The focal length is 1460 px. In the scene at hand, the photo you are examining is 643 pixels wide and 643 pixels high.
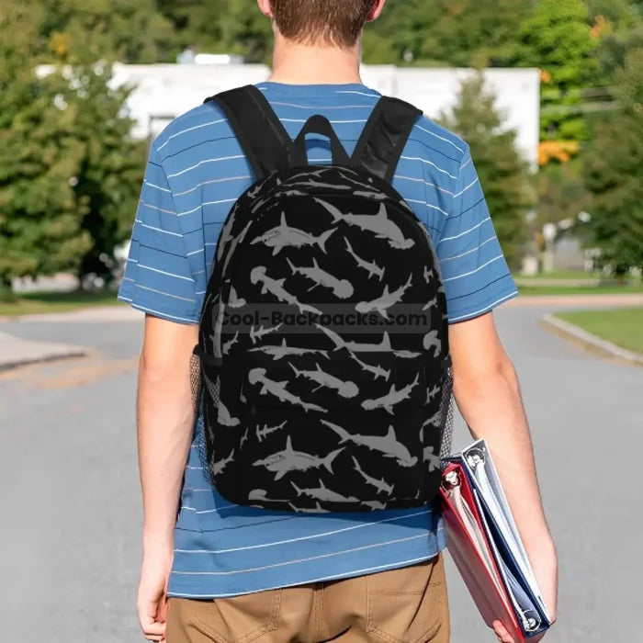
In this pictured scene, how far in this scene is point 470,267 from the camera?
2434 mm

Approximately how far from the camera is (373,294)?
2189mm

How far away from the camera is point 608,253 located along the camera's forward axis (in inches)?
2165

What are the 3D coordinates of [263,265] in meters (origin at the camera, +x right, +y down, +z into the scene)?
(-0.09, -0.08, 2.18)

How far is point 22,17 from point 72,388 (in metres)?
28.5

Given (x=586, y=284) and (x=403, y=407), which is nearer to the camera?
(x=403, y=407)

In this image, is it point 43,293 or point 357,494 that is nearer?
point 357,494

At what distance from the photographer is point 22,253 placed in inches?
1674

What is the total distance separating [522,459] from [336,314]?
50cm

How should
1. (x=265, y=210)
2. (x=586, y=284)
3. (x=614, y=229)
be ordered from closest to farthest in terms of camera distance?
(x=265, y=210)
(x=614, y=229)
(x=586, y=284)

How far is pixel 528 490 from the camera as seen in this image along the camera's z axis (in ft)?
8.23

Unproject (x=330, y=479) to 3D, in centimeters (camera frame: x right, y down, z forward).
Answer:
(1, 24, 221)

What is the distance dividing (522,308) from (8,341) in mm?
20067

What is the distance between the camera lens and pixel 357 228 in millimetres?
2191

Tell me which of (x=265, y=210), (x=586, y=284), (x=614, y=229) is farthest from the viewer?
(x=586, y=284)

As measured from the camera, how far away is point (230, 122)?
2.30 m

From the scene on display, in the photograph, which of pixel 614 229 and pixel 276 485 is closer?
pixel 276 485

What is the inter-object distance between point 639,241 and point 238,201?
109 feet

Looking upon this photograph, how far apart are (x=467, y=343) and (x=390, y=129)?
0.38m

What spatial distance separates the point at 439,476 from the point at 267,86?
69 cm

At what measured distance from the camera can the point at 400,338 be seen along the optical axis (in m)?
2.20

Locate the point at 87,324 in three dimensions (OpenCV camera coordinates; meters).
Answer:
(-5.18, 0.07, 32.41)

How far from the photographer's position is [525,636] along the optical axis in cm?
240
